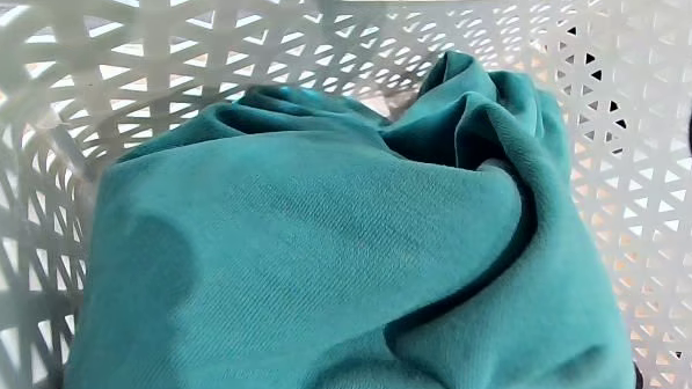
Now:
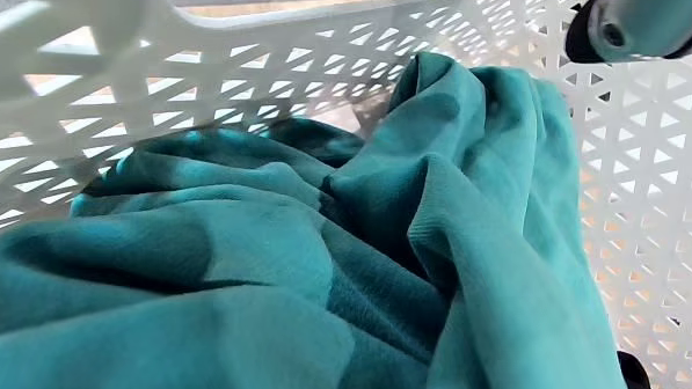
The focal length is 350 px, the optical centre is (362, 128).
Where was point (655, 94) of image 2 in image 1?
[628, 159]
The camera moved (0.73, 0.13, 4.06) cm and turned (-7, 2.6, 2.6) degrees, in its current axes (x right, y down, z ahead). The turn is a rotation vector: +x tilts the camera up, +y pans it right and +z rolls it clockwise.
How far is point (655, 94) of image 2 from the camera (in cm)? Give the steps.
Same point in image 1: (628, 159)
Lens distortion: small
Corrected for the turn = (628, 159) rotated by (7, -2.6, -2.6) degrees = (604, 105)
Shift in x = 604 - 655 = -51 px
Pixels from centre = 604 - 362 = 242 px
Depth = (focal length * move right - pixels from centre * move ahead) / shift = (350 * 0.73 - 242 * 4.06) / (-51) = (255.5 - 982.52) / (-51) = -727.02 / (-51) = 14.3 cm
